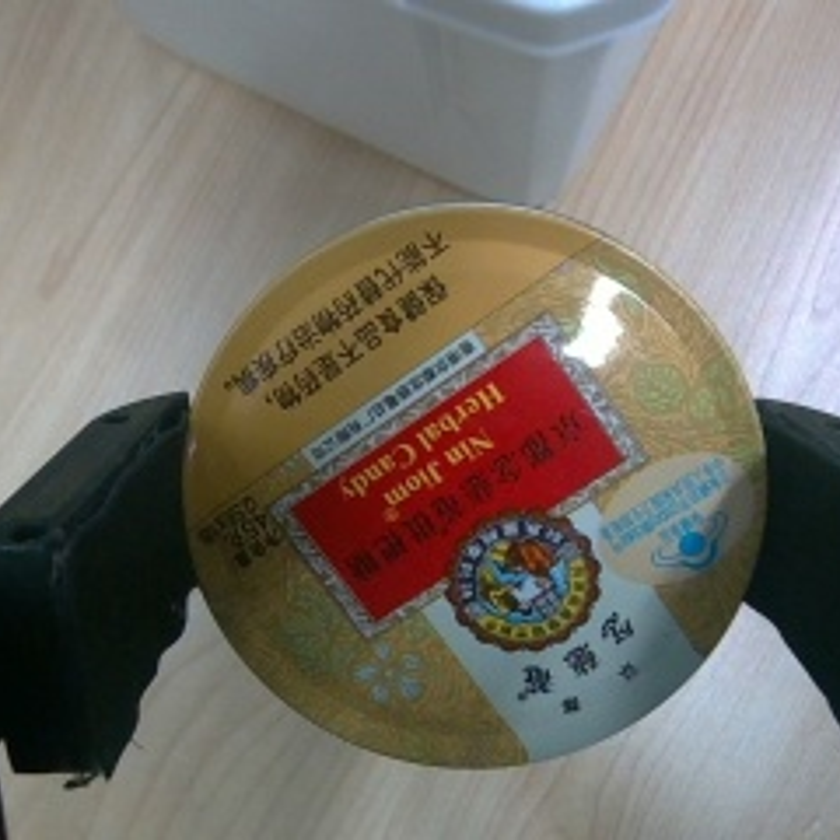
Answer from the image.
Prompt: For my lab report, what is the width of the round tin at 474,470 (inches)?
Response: about 2.7 inches

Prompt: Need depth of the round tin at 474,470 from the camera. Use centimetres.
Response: about 8.6 centimetres

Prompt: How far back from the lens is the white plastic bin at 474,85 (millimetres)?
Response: about 160 millimetres

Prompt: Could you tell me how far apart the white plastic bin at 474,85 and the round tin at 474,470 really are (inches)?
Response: about 4.2 inches

